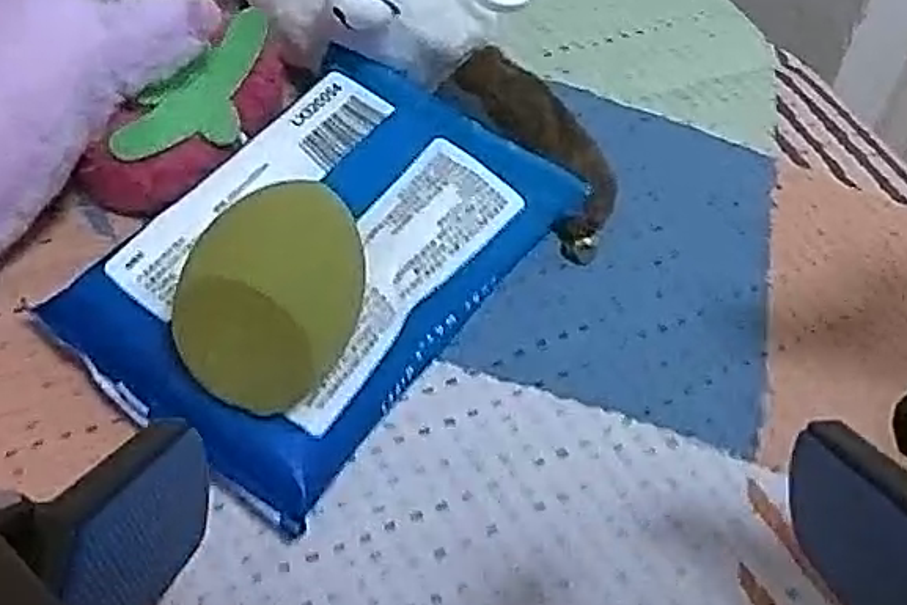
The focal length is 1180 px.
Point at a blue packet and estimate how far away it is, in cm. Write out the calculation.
Location: (453, 206)
Opposite edges: (212, 175), (429, 361)
Size in pixels = √((429 − 212)² + (361 − 175)²) = 286 px
Real size ≈ 7.1 cm
Depth = focal length × real size ÷ size in pixels = 1180 × 7.1 ÷ 286 = 29.3 cm
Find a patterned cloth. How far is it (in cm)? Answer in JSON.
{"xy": [557, 560], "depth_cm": 25.4}
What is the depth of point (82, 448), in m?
0.251
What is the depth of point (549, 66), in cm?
38.3
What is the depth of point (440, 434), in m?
0.274
